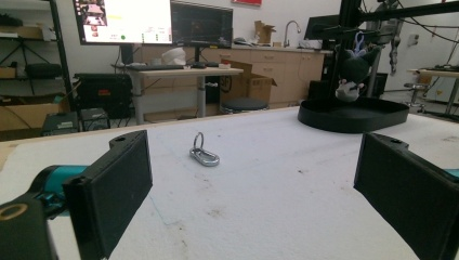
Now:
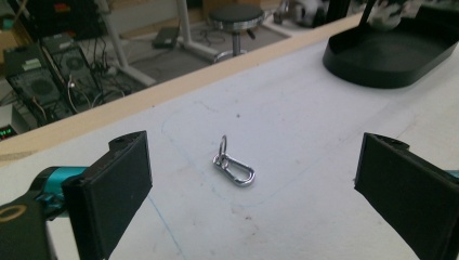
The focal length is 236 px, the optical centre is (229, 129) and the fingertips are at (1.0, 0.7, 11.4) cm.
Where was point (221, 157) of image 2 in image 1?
[196, 149]
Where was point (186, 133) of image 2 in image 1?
[175, 140]
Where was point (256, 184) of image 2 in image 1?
[218, 166]
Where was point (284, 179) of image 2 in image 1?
[242, 165]
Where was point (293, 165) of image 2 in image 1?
[253, 160]
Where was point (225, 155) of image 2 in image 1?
[199, 149]
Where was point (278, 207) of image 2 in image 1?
[232, 177]
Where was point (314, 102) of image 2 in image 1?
[282, 135]
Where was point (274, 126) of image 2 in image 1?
[245, 142]
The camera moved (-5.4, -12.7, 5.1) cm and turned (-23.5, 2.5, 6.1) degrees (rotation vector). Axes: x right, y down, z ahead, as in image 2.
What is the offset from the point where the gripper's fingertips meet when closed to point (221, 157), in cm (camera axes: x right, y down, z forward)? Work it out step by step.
In image 1: (196, 149)
Lens distortion: small
Corrected for the turn = (196, 149) rotated by (23.5, -2.5, -6.1) degrees = (180, 54)
Disparity in y = 54 - 157 = -103 px
Pixels from centre = 54 - 129 = -75 px
Depth = (focal length * move down - pixels from centre * move ahead) / disparity = (236 * (-12.7) - (-75) * 5.1) / (-103) = (-2997.2 - (-382.5)) / (-103) = -2614.7 / (-103) = 25.4 cm
Right of the camera = (x - centre x) * depth / focal length = (221 - 229) * 25.4 / 236 = -0.9 cm
Down from the camera = (y - centre y) * depth / focal length = (157 - 129) * 25.4 / 236 = 3.0 cm
Offset = (right, down, depth) - fingertips = (-0.9, 3.0, 25.4) - (1.0, 0.7, 11.4) = (-1.9, 2.3, 14.0) cm
Between the fingers? no
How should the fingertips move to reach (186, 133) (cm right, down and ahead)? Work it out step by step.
In image 1: (175, 140)
Lens distortion: small
Corrected for the turn = (175, 140) rotated by (23.5, -2.5, -6.1) degrees = (156, 46)
Disparity in y = 46 - 133 = -87 px
Pixels from centre = 46 - 129 = -83 px
Depth = (focal length * move down - pixels from centre * move ahead) / disparity = (236 * (-12.7) - (-83) * 5.1) / (-87) = (-2997.2 - (-423.3)) / (-87) = -2573.9 / (-87) = 29.6 cm
Right of the camera = (x - centre x) * depth / focal length = (186 - 229) * 29.6 / 236 = -5.4 cm
Down from the camera = (y - centre y) * depth / focal length = (133 - 129) * 29.6 / 236 = 0.5 cm
Offset = (right, down, depth) - fingertips = (-5.4, 0.5, 29.6) - (1.0, 0.7, 11.4) = (-6.4, -0.2, 18.2) cm
Between the fingers? no
